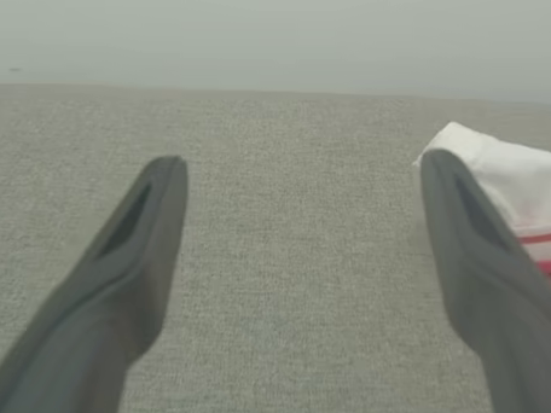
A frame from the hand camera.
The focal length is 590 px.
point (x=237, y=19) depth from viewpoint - 0.573 metres
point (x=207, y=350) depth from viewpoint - 0.247 metres
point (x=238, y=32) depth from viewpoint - 0.580 metres
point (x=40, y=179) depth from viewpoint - 0.339 metres
